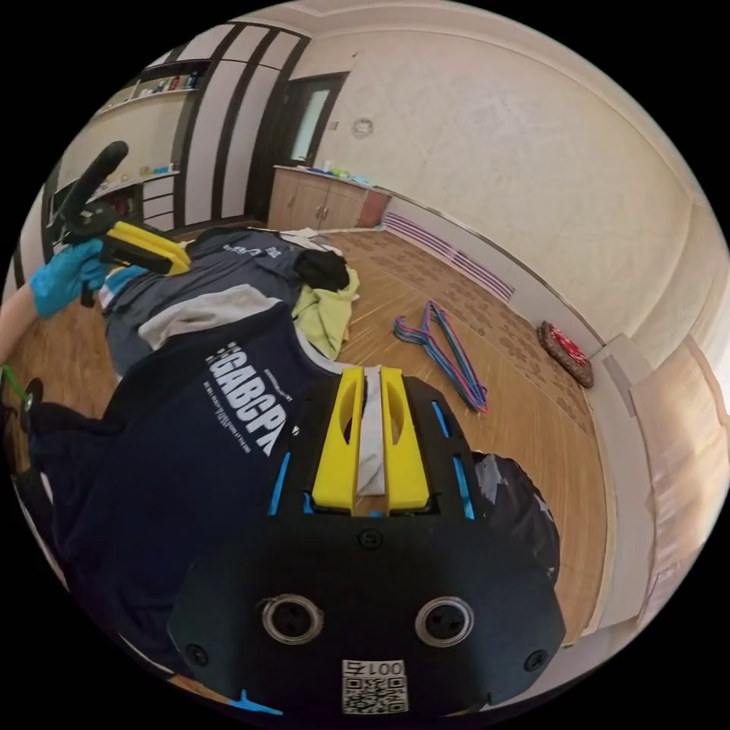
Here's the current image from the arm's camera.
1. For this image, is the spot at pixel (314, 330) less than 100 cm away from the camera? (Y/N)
Y
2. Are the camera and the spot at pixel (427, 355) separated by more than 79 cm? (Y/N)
N
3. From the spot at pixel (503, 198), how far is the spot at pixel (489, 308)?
95.1 cm
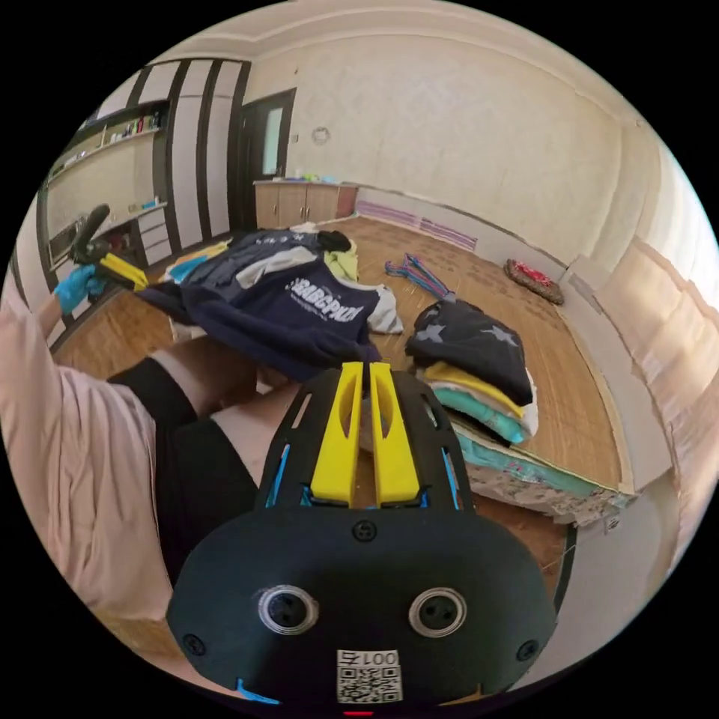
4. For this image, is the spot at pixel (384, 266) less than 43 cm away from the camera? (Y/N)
N
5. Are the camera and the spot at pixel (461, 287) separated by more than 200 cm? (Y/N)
N
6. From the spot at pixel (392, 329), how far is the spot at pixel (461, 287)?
66.2 cm
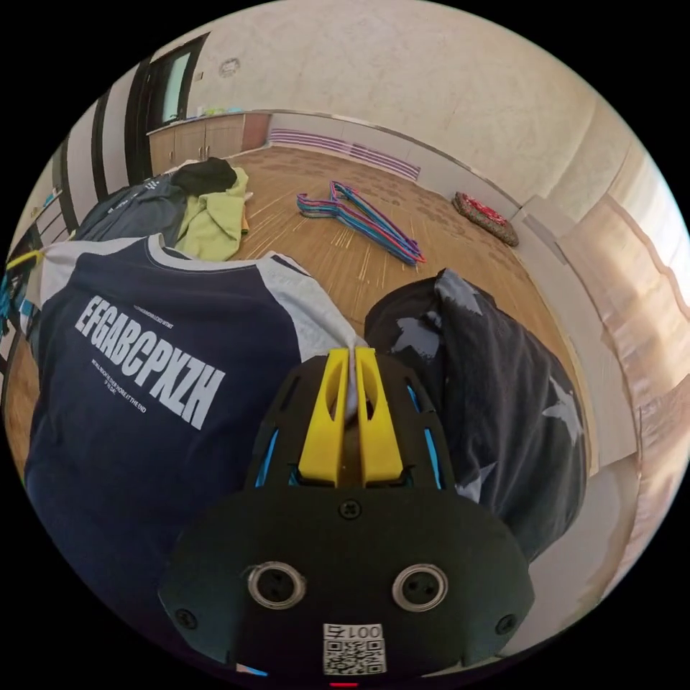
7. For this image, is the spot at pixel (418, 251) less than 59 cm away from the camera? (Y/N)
Y
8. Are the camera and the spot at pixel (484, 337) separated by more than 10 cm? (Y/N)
Y
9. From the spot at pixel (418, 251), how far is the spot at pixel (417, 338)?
36.3 cm
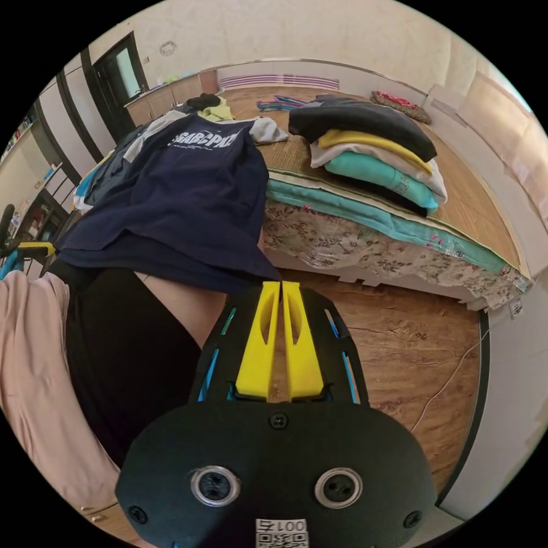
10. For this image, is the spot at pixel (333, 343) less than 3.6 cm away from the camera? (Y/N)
N
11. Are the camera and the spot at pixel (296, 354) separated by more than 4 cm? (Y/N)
Y
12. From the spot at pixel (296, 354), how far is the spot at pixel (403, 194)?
39.5 cm
